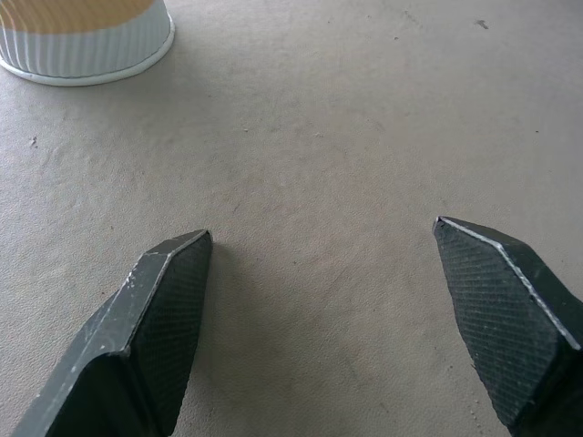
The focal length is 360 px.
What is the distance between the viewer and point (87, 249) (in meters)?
0.097

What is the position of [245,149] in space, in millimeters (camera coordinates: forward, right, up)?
(124, -16, 24)

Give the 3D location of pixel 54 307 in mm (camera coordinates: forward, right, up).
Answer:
(88, -59, -22)

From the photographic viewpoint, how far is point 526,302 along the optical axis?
0.207ft

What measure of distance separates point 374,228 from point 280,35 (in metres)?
0.106

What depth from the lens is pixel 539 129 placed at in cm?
14.6

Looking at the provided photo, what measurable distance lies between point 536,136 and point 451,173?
0.159 feet

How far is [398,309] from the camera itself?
0.098 meters

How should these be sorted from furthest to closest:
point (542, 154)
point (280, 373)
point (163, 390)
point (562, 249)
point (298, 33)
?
point (298, 33)
point (542, 154)
point (562, 249)
point (280, 373)
point (163, 390)

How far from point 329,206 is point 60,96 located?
106 millimetres

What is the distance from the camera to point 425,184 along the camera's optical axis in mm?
123

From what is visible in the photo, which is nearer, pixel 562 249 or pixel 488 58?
pixel 562 249

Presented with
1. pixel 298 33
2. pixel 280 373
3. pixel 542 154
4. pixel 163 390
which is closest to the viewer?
pixel 163 390

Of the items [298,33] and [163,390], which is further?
[298,33]

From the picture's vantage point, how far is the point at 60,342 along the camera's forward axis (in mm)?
84

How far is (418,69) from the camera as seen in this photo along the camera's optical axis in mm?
161

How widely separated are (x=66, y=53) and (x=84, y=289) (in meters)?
0.087

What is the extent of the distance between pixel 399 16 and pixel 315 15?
4.5cm

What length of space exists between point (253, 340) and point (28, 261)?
6.4 centimetres

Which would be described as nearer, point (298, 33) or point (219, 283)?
point (219, 283)

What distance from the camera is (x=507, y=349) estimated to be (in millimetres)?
69

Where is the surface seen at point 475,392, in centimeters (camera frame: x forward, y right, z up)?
(8.7, 4.5, -4.3)

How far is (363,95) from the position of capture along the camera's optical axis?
14.7cm
